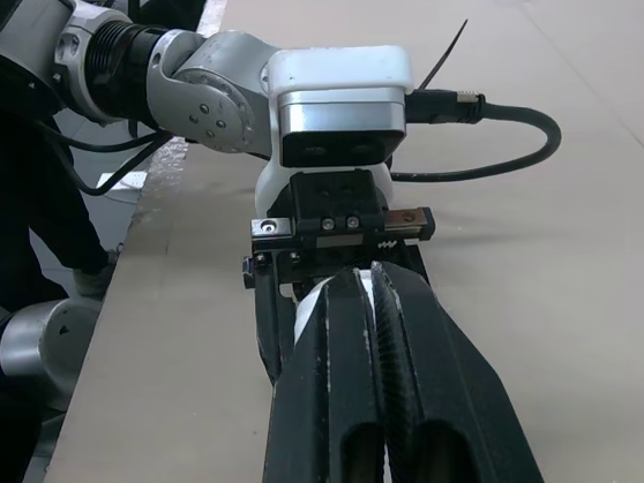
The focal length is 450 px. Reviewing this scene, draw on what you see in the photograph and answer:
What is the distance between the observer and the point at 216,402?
0.233m

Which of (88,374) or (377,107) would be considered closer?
(377,107)

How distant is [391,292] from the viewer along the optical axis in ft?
0.258

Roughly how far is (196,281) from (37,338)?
0.166 m

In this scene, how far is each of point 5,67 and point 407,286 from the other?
26.8 cm

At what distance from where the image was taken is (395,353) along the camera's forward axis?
6.9 cm

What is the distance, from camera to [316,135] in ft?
0.514

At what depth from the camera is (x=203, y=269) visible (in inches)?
11.47

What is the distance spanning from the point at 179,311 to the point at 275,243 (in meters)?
0.116

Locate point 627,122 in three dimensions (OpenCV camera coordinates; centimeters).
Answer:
(26.9, -10.5, 39.1)

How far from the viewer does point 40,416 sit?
338 millimetres

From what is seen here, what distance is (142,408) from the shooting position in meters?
0.232

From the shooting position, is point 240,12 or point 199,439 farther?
point 240,12

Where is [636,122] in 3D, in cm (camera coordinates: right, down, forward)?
(27.8, -10.5, 39.1)

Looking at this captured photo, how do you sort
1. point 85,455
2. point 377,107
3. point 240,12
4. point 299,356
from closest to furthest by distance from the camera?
point 299,356
point 377,107
point 85,455
point 240,12

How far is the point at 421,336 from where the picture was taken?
0.225ft

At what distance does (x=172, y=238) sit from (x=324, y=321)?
0.257 m

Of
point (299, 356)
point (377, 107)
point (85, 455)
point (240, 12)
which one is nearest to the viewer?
point (299, 356)

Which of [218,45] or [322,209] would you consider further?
[218,45]

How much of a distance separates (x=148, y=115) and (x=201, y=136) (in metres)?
0.041

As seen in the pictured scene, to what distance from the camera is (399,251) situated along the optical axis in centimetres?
19.4

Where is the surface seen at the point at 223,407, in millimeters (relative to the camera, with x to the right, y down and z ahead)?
(-49, 84, 231)

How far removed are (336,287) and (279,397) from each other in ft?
0.070
